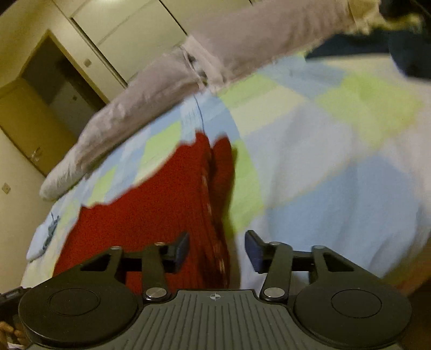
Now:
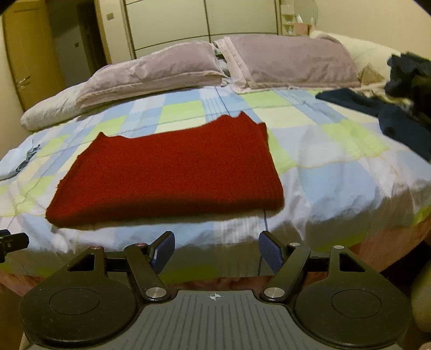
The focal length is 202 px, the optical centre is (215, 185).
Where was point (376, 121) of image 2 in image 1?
[390, 60]
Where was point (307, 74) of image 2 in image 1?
[289, 35]
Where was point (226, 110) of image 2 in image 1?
[202, 123]
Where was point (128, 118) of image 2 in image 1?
[117, 168]
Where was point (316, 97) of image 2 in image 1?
[307, 58]
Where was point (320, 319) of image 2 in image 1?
on the gripper
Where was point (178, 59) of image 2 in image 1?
[147, 83]
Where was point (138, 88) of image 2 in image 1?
[123, 130]
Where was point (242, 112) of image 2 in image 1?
[199, 131]
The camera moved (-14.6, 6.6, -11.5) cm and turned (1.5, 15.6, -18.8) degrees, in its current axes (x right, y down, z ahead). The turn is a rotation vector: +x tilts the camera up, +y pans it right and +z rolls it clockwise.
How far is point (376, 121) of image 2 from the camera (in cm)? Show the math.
Match in image 1: (390, 60)
Lens distortion: too large to triangulate
Depth ~ 44.8 cm
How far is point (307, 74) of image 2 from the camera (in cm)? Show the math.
Match in image 1: (289, 35)
Lens distortion: too large to triangulate
Depth ~ 71.3 cm
